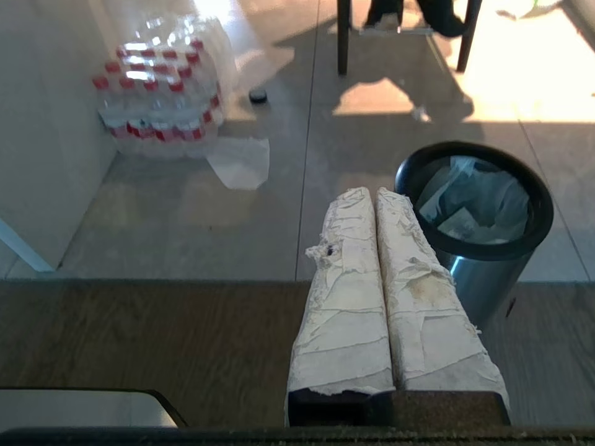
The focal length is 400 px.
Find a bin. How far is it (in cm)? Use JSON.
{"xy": [483, 261], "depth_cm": 48.1}
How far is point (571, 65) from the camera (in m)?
1.352
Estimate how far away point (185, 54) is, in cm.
101.3
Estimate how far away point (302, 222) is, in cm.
93.7
